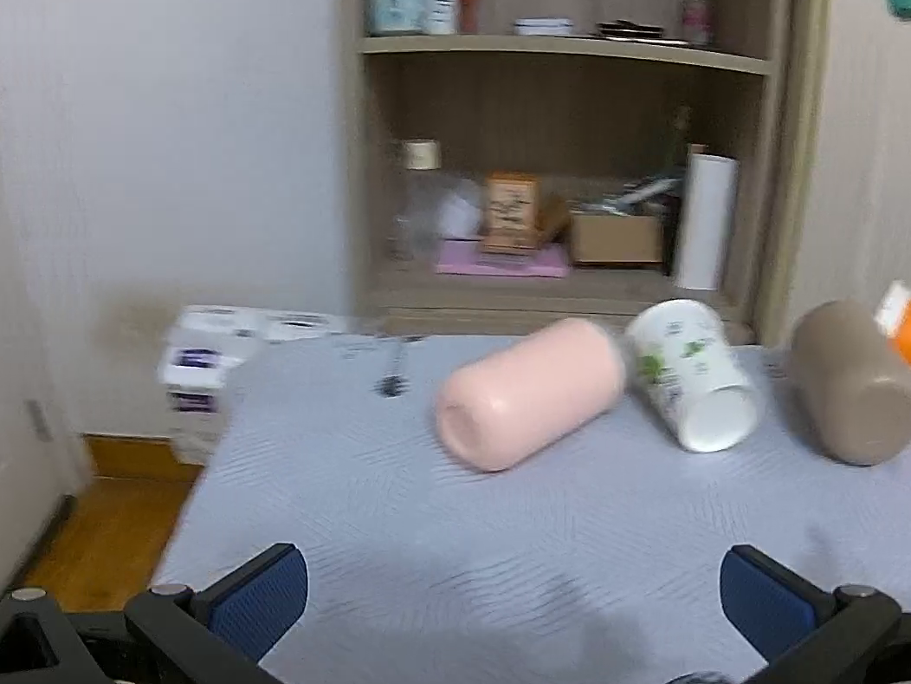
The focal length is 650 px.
The smooth pink plastic cup at 520,398: which way does the taupe plastic cup at 862,398 have to move to get there, right or left? -> Left
Is the smooth pink plastic cup at 520,398 narrower than a width of 30 mm? -> No
